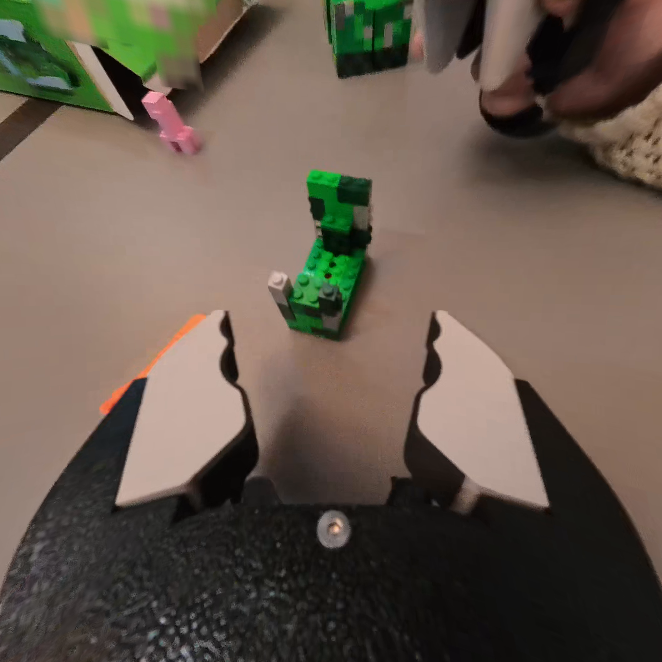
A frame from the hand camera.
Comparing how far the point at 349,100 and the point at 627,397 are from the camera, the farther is the point at 349,100.
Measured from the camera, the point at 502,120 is 18.4 cm away.
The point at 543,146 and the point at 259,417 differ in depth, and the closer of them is the point at 259,417.
